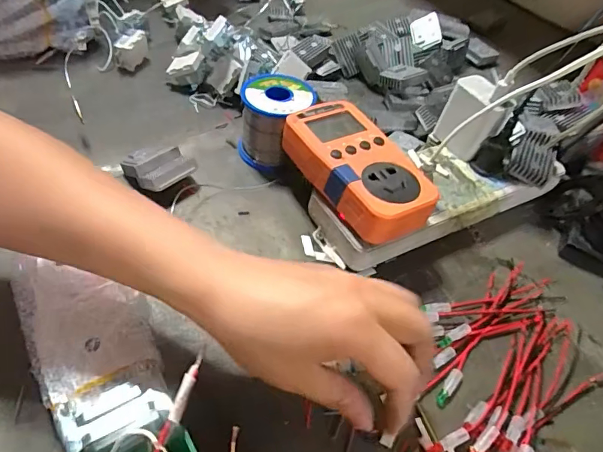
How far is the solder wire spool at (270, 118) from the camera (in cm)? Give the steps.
Edge pixels: (271, 73), (271, 173)
True size ≈ 9.2 cm
Size in pixels = 173 - 73 = 100 px
Focal length ≈ 460 px
Distance from the camera = focal length · true size / size in pixels = 460 · 9.2 / 100 = 42.3 cm
